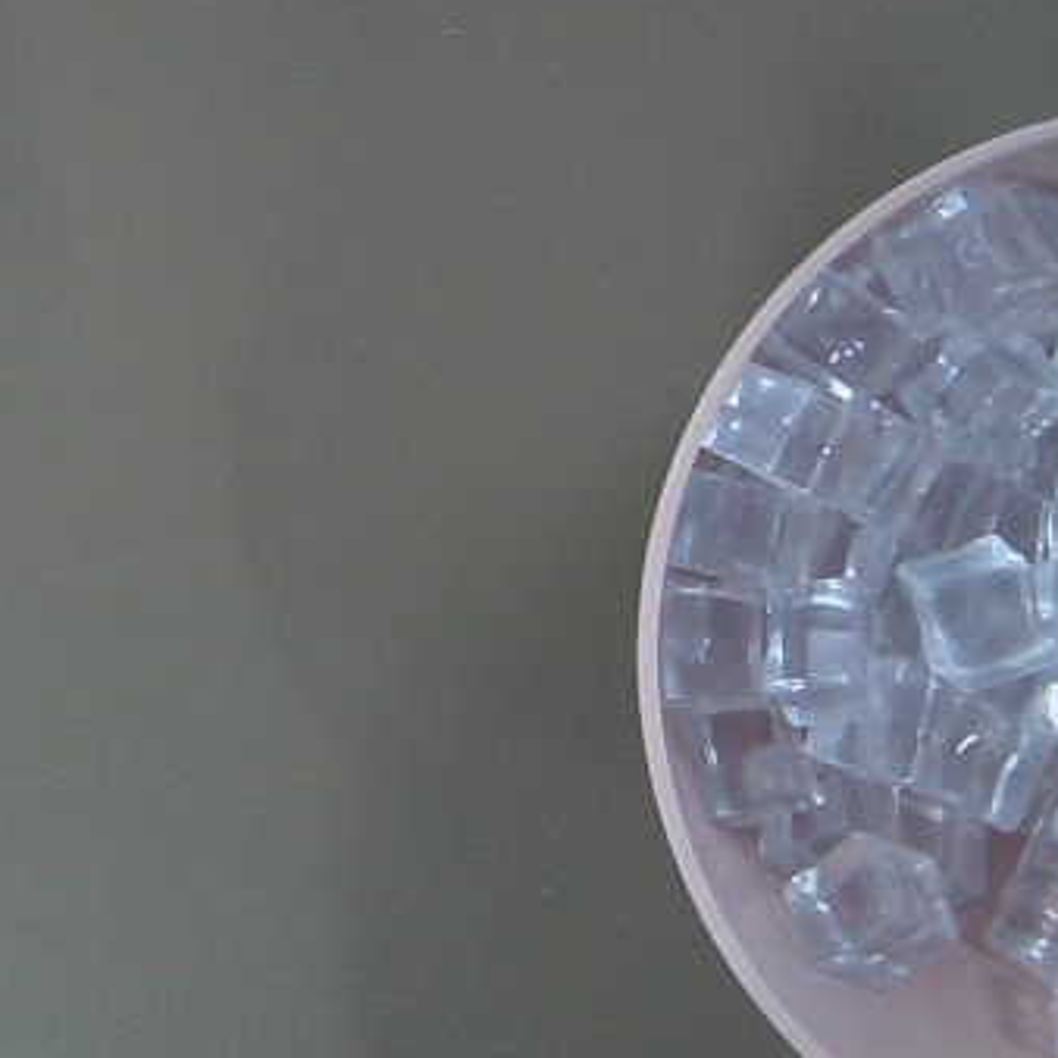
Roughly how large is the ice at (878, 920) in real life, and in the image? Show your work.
Real size ~ 2.9 cm
Endpoints: (829, 854), (913, 967)
Size in pixels = sqrt((913 - 829)**2 + (967 - 854)**2) = 141 px
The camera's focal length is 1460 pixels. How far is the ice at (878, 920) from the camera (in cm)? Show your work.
Depth = focal length * real size / size in pixels = 1460 * 2.9 / 141 = 30.0 cm
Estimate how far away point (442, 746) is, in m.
0.356
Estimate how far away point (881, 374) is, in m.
0.287
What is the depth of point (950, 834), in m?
0.302
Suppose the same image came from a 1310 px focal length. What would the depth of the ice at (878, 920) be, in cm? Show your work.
Depth = focal length * real size / size in pixels = 1310 * 2.9 / 141 = 26.9 cm
